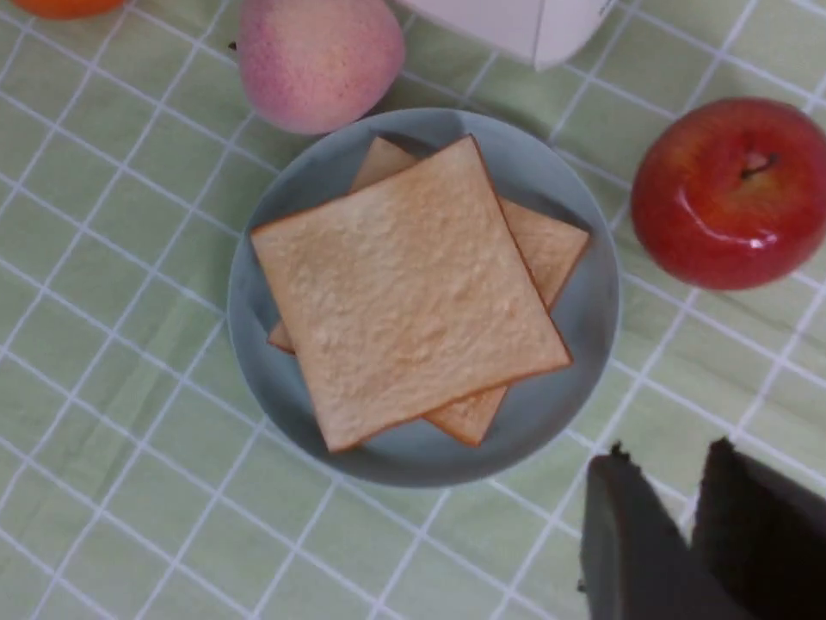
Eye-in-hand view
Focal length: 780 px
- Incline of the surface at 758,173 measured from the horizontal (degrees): 12
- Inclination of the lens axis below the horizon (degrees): 78
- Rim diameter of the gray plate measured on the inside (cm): 17.7
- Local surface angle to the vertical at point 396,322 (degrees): 89
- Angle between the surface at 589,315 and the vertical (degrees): 54
